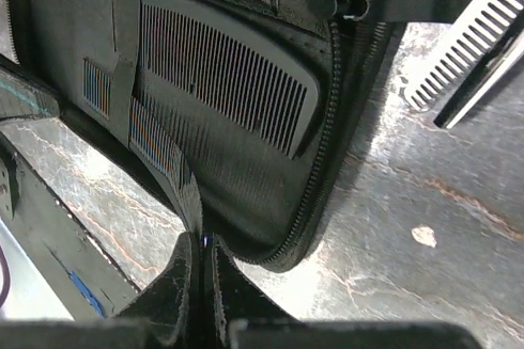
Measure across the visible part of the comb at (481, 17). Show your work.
Real size ≈ 1.0 cm
Opposite edges: (467, 6), (503, 35)
Apparent size = √((503 − 467)² + (35 − 6)²) = 46 px
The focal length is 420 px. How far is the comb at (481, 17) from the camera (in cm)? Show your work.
Depth = focal length × real size / apparent size = 420 × 1.0 / 46 = 9.1 cm
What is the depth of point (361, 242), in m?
0.140
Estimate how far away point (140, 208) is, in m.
0.240
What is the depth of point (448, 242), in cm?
12.0
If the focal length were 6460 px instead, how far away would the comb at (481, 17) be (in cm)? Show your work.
Depth = focal length × real size / apparent size = 6460 × 1.0 / 46 = 140.4 cm
